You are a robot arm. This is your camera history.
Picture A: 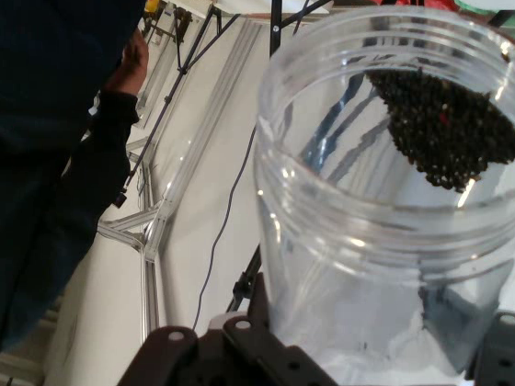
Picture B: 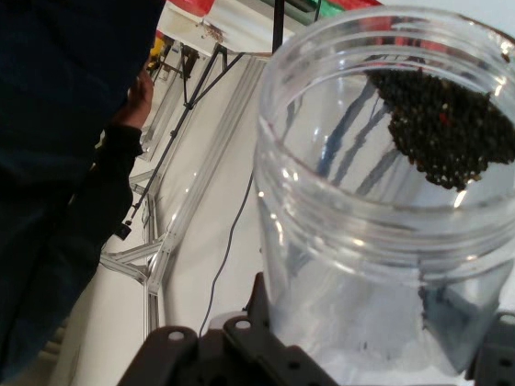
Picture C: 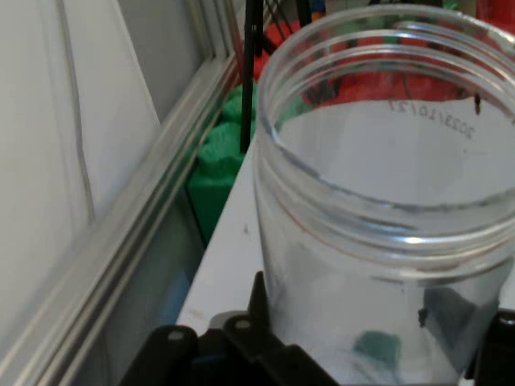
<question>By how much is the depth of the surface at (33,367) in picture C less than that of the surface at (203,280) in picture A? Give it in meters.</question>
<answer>1.61 m</answer>
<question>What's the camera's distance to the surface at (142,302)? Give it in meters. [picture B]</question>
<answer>approx. 2.87 m</answer>
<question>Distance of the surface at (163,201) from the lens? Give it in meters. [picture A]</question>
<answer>approx. 3.12 m</answer>
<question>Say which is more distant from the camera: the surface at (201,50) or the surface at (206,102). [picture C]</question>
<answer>the surface at (201,50)</answer>
